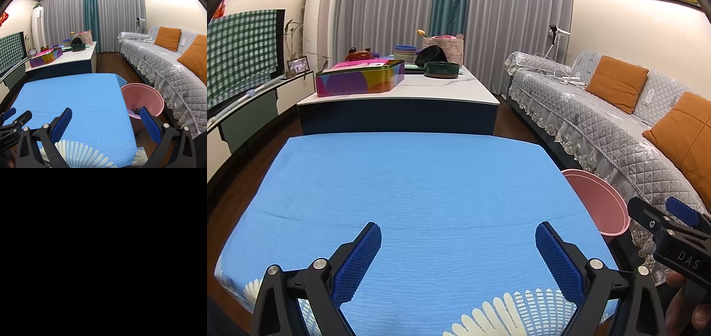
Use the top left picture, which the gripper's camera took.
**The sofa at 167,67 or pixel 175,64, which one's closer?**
pixel 175,64

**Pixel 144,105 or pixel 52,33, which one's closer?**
pixel 144,105

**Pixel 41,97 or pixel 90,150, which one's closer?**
pixel 90,150

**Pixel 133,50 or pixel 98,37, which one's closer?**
pixel 133,50

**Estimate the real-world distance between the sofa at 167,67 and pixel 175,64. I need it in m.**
0.074

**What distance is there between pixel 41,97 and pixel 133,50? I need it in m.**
1.123

